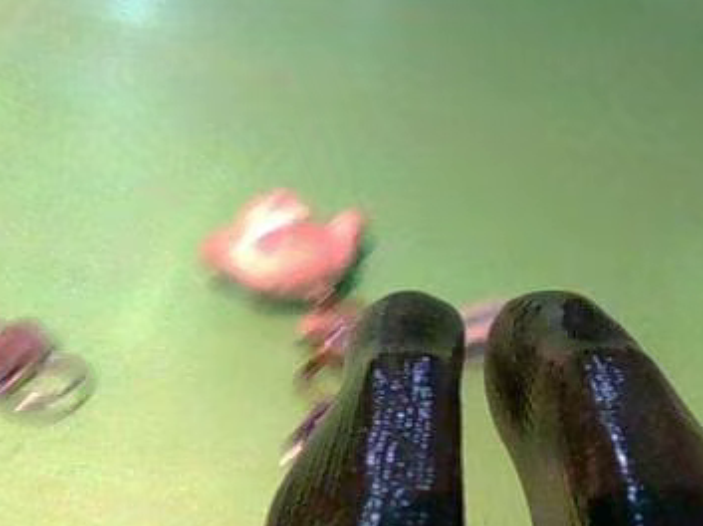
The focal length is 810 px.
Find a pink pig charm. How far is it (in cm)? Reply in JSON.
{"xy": [275, 252], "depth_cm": 24.6}
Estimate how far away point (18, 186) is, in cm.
27.4
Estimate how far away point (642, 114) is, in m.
0.357
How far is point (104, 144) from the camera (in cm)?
29.3
